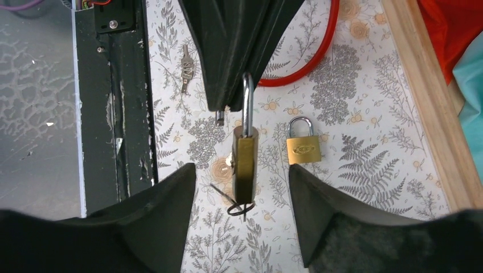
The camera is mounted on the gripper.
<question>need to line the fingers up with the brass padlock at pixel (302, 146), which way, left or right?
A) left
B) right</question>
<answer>B</answer>
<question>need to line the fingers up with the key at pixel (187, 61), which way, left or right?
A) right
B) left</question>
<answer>B</answer>
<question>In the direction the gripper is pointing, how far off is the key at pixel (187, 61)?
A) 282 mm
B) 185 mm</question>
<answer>A</answer>
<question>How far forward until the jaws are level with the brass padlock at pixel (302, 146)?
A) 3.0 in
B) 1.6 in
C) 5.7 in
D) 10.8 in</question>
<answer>C</answer>
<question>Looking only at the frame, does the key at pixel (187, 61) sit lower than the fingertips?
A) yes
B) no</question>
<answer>B</answer>
